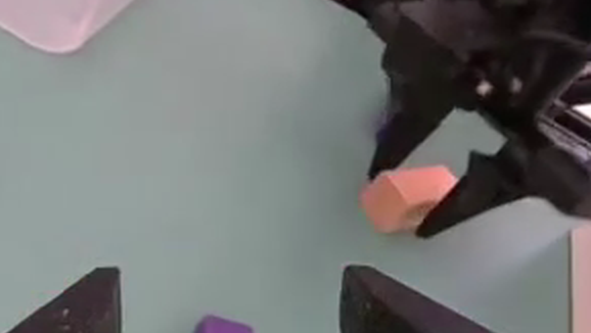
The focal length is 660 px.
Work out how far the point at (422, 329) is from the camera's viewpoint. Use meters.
Depth: 0.084 meters.
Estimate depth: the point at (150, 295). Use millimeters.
It's 310 millimeters away.
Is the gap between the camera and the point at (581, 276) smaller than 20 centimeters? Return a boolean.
false
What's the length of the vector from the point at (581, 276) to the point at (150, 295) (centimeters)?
I'd say 32.1 centimeters.
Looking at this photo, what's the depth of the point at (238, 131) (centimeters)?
Close to 42.9 centimeters.
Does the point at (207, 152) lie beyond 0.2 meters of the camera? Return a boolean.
true
